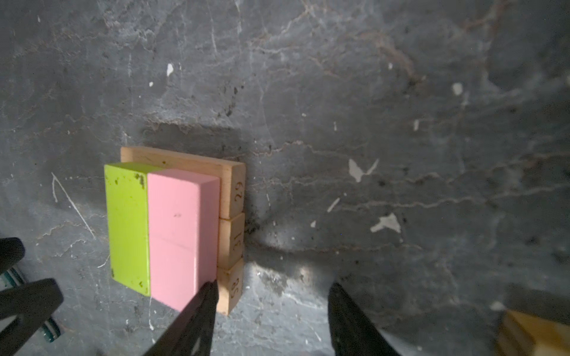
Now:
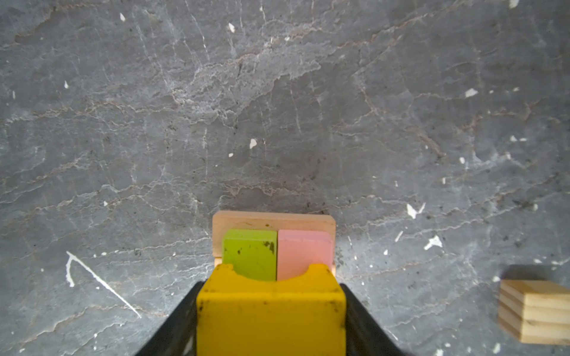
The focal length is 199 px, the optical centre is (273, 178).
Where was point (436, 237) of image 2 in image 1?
[392, 216]
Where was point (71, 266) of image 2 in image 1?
[54, 185]
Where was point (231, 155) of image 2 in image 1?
[151, 84]
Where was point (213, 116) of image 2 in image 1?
[136, 39]
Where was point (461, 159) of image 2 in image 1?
[456, 87]
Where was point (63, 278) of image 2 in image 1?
[51, 193]
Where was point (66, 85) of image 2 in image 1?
[38, 19]
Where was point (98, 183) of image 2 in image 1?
[63, 113]
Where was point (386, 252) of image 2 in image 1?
[313, 223]
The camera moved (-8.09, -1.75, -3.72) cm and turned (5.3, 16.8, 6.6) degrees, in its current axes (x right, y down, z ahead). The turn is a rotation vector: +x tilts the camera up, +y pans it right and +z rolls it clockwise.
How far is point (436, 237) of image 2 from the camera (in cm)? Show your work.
Match in image 1: (392, 216)
Lens distortion: small
Corrected for the turn = (392, 216) rotated by (-5.3, -16.8, -6.6) degrees = (328, 220)
Parallax in x = 328 − 436 = -108 px
Pixels from centre = 328 − 273 = 55 px
Depth = (focal length × move right − pixels from centre × move ahead) / parallax = (199 × (-8.09) − 55 × (-3.72)) / (-108) = (-1609.91 − (-204.6)) / (-108) = -1405.31 / (-108) = 13.0 cm
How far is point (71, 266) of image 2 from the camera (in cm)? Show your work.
Match in image 1: (54, 185)
Lens distortion: small
Corrected for the turn = (54, 185) rotated by (-5.3, -16.8, -6.6) degrees = (-147, 258)
Parallax in x = -147 − 71 = -218 px
Pixels from centre = -147 − 273 = -420 px
Depth = (focal length × move right − pixels from centre × move ahead) / parallax = (199 × (-8.09) − (-420) × (-3.72)) / (-218) = (-1609.91 − 1562.4) / (-218) = -3172.31 / (-218) = 14.6 cm
